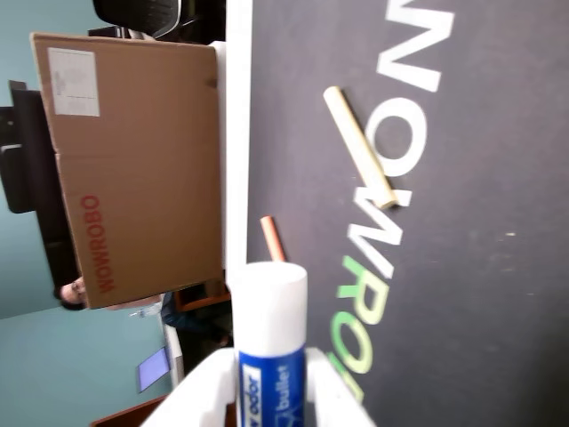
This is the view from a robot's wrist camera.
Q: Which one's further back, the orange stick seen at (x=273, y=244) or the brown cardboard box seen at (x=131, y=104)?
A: The brown cardboard box.
